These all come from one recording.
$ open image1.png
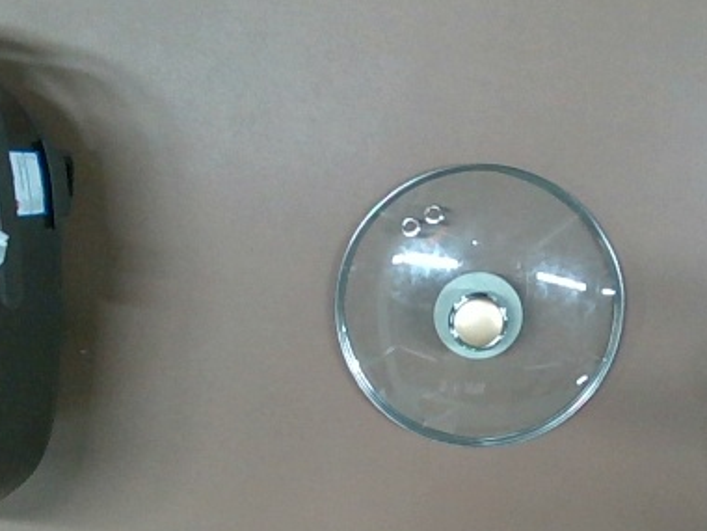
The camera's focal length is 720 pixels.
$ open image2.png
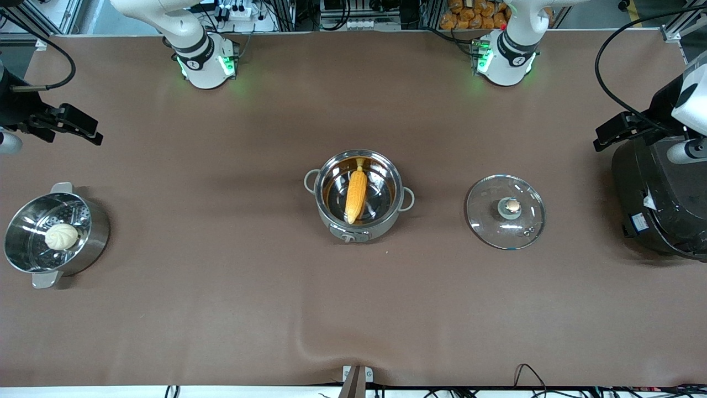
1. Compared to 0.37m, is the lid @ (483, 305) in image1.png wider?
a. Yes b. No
b. No
